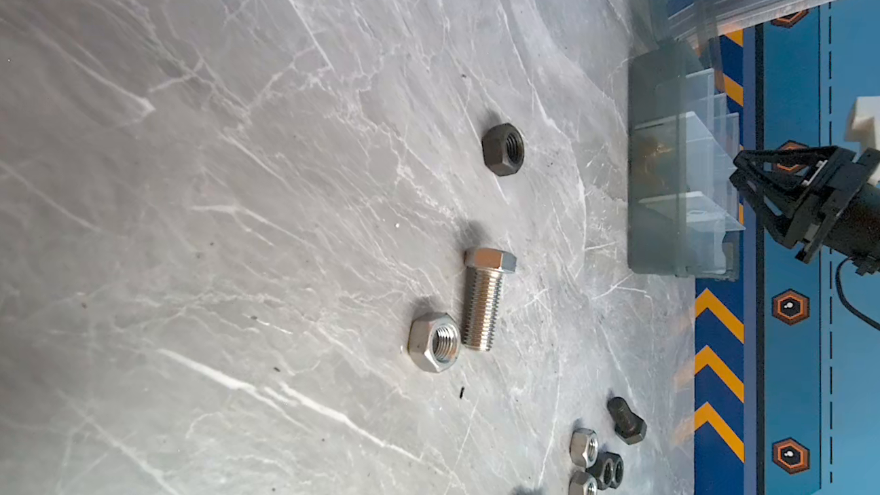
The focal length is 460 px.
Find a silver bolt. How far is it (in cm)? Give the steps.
Pixel: (491, 263)
Edge pixels: (486, 350), (491, 248)
Apparent span = sqrt((491 - 486)^2 + (350 - 248)^2) = 102 px
Actual span ≈ 4.9 cm
Depth = focal length * actual span / apparent span = 460 * 4.9 / 102 = 22.1 cm
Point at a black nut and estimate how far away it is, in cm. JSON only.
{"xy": [504, 144], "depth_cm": 24.9}
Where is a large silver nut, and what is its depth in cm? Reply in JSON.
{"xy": [436, 337], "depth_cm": 21.5}
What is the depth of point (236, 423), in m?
0.15
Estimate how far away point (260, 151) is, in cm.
15.8
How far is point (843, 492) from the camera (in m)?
0.61
